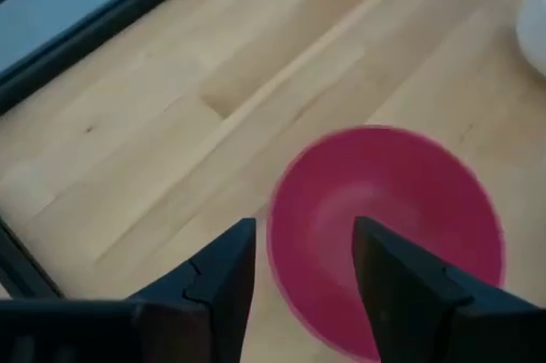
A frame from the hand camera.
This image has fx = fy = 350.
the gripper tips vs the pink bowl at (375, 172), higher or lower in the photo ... Lower.
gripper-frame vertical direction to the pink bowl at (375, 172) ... Down.
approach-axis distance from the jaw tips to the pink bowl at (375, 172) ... 6.2 inches.
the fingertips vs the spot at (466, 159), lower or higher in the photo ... Lower.
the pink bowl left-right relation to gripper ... Right.
